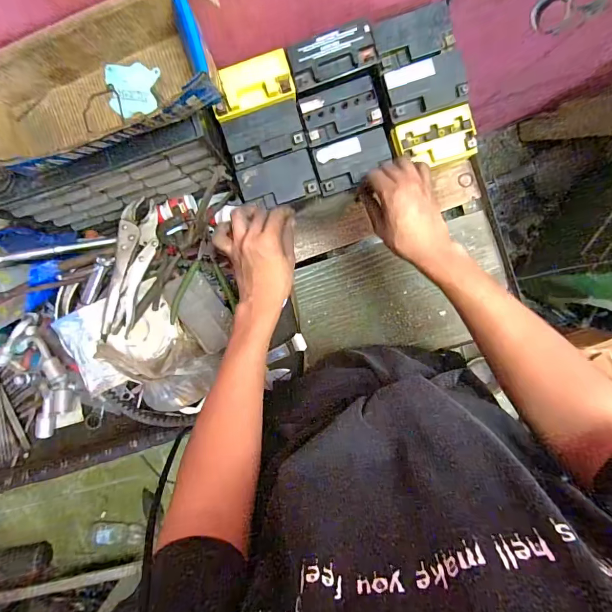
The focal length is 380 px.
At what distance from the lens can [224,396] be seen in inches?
16.52

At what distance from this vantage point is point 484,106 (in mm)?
1092

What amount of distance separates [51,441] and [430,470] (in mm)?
650

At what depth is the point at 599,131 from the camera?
3.641ft

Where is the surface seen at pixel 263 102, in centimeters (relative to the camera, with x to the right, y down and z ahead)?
(-6.0, -28.2, 50.8)

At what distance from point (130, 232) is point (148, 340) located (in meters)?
0.166

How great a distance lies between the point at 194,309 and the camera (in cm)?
56.6

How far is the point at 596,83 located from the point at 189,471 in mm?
1393

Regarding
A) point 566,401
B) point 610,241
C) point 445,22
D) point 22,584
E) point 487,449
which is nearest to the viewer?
point 487,449

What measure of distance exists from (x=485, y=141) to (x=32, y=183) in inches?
53.52

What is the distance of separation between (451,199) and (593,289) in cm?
65.6

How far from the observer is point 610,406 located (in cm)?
32.9

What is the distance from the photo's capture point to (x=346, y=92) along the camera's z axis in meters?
0.516

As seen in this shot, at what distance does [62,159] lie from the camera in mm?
398

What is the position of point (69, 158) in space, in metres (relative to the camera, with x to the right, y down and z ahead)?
(-0.261, -0.163, 0.398)

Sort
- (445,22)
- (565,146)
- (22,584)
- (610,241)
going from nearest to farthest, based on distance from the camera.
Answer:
(445,22) < (610,241) < (565,146) < (22,584)

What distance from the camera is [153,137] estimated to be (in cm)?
42.2

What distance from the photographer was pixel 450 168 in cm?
61.1

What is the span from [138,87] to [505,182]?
1.197 meters

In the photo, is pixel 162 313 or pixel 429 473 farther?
pixel 162 313

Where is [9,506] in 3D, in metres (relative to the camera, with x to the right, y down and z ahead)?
(-1.143, 0.770, 1.427)

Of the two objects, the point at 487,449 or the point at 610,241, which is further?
the point at 610,241

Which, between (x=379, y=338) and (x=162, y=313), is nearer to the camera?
(x=162, y=313)
